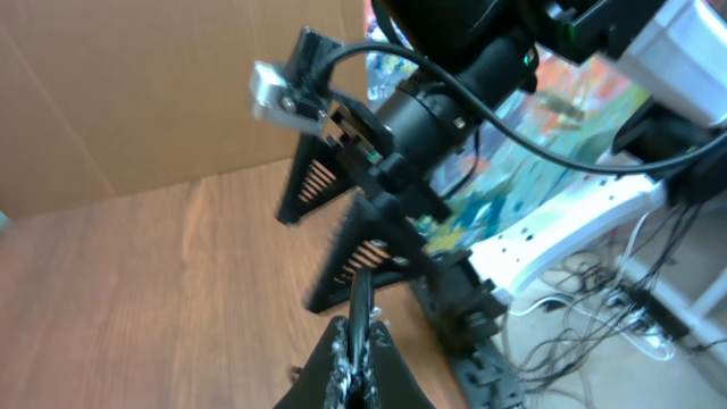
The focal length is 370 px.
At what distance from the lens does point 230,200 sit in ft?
2.590

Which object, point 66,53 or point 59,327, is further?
point 66,53

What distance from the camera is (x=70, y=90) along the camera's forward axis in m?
0.662

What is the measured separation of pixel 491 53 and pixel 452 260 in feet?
0.860

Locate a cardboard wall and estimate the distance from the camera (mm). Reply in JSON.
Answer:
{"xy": [126, 80], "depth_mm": 680}

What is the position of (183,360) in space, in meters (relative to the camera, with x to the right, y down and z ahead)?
(-0.263, 0.226, 0.532)

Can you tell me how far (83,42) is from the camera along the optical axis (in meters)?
0.625

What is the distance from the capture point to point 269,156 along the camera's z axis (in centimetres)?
86.8

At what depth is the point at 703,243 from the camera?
1.533m

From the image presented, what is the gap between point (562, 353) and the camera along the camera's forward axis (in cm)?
131.5

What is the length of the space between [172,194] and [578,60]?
0.817 m

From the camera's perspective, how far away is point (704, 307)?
131.4 cm

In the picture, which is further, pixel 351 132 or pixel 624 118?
pixel 624 118

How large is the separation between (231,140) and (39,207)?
0.430 m

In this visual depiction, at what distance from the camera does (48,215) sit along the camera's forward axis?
787 millimetres

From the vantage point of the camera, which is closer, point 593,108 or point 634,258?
point 593,108

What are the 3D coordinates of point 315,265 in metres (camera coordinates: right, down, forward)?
(-0.087, 0.105, 0.649)

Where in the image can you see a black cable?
(361,298)

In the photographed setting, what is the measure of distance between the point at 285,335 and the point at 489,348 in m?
0.291
